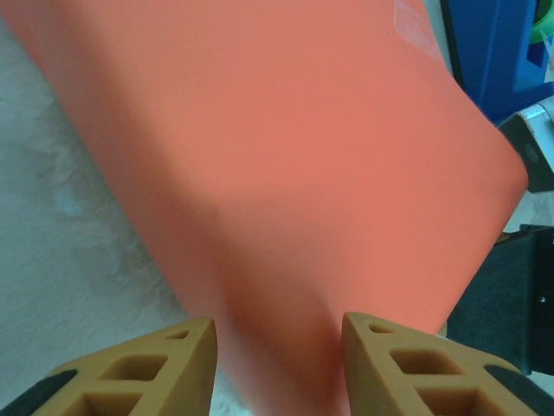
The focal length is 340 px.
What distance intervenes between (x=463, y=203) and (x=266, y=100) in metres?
0.10

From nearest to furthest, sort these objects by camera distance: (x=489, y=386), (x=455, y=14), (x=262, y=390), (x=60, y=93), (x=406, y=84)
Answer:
1. (x=489, y=386)
2. (x=262, y=390)
3. (x=60, y=93)
4. (x=406, y=84)
5. (x=455, y=14)

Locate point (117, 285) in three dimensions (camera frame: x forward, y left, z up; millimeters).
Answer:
(131, 61, -31)

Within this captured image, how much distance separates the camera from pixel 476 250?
0.14m

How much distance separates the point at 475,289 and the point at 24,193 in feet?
0.61

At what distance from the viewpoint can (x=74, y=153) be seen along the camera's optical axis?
0.13 metres

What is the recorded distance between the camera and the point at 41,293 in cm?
11.8

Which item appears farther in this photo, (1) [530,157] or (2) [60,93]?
(1) [530,157]

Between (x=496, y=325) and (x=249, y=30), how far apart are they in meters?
0.16

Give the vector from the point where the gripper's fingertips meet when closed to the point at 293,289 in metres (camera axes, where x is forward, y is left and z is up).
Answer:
(0.002, -0.005, 0.011)

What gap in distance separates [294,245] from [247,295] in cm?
2.0

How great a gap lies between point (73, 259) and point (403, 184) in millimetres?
129

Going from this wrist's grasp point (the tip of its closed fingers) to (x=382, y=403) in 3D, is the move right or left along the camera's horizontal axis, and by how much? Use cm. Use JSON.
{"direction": "right", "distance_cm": 1.9}

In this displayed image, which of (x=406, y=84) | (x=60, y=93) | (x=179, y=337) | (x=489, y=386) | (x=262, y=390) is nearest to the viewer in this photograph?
(x=489, y=386)

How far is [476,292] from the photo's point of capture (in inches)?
5.87

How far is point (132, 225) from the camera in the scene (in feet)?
0.45

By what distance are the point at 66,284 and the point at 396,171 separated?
0.430 ft

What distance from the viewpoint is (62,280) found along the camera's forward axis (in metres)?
0.12

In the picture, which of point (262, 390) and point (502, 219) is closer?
point (262, 390)

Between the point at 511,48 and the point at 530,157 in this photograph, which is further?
the point at 511,48

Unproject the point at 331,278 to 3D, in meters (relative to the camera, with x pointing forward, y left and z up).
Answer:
(0.104, -0.018, -0.022)

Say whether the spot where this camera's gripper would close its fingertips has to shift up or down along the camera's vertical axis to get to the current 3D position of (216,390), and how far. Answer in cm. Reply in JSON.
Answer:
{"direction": "down", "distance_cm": 4.4}

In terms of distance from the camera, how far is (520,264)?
14.2 centimetres

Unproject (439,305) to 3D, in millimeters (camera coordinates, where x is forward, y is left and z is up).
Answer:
(124, -61, -37)

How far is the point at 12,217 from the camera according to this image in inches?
4.64

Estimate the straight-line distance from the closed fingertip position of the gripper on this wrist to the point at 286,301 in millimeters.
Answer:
8

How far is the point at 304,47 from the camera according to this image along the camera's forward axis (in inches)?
4.96
